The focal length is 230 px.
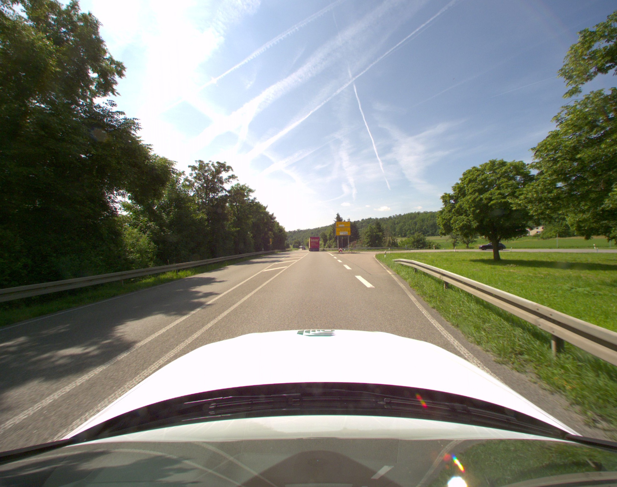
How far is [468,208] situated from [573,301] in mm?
19683

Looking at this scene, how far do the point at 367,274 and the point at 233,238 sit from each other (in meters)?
25.0

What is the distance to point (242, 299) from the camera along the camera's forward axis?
650cm

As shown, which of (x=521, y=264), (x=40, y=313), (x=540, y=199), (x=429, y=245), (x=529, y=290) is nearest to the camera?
(x=40, y=313)

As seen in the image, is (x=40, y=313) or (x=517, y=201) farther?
(x=517, y=201)

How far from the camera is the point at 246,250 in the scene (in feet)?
110

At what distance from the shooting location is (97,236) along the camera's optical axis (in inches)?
427

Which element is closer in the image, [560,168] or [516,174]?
[560,168]

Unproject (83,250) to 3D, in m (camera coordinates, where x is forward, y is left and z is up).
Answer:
(10.12, 10.05, -0.36)

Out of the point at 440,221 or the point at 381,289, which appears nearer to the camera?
the point at 381,289

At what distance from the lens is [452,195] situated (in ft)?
85.2

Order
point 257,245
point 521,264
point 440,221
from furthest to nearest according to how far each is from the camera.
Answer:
point 257,245
point 440,221
point 521,264

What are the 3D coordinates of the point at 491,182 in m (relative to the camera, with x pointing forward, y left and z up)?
(26.03, -20.17, 6.64)

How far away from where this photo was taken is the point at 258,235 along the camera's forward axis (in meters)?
44.0

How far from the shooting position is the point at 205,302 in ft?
20.5

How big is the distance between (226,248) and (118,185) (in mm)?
17378

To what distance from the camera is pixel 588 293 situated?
8164 mm

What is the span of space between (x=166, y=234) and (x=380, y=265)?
15.6 metres

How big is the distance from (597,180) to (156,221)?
26.6 metres

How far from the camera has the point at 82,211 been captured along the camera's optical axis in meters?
8.86

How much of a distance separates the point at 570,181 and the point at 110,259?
22331 mm

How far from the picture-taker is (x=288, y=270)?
13.4 m

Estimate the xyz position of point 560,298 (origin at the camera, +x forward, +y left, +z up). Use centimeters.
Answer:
(590, -632, -143)
